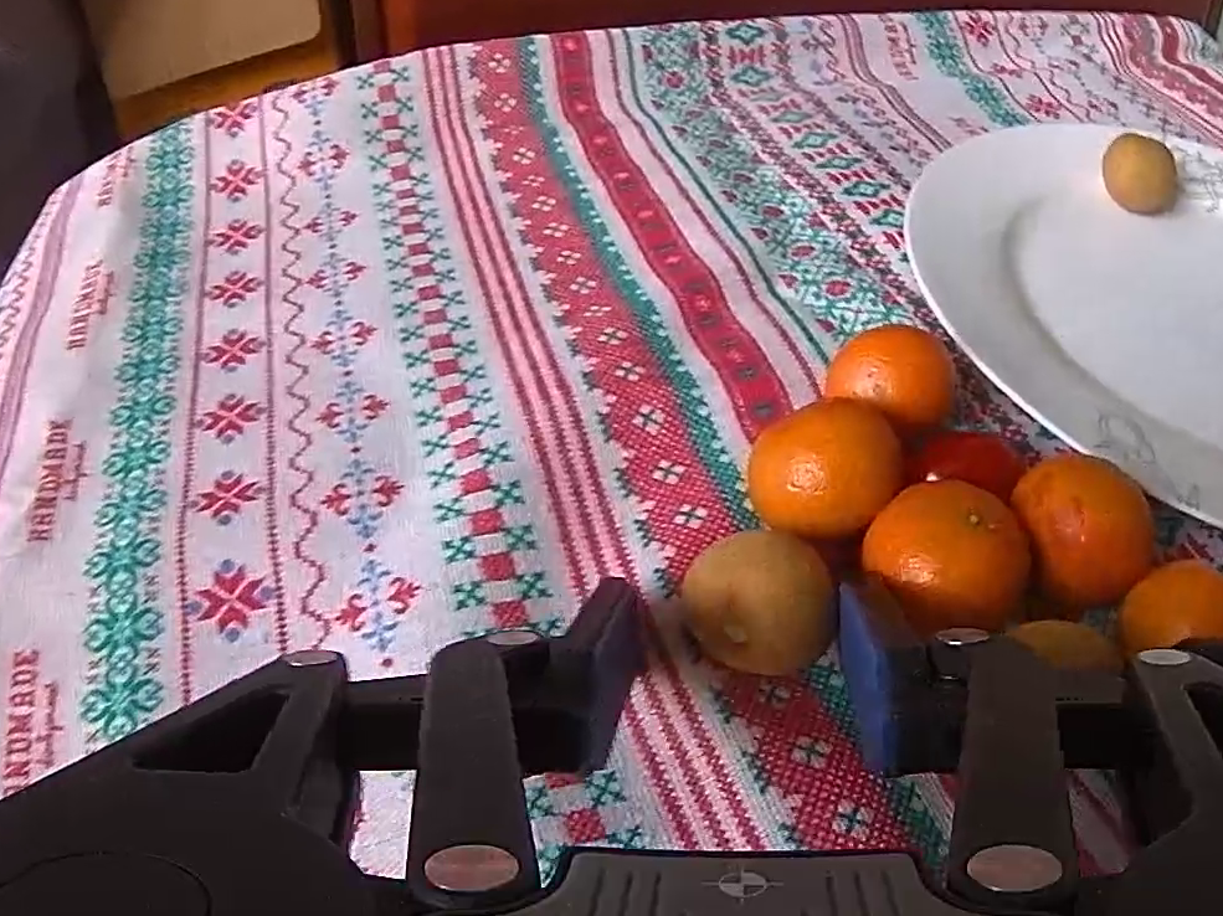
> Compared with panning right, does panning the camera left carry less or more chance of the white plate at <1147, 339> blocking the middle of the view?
less
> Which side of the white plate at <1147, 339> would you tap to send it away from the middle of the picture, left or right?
left
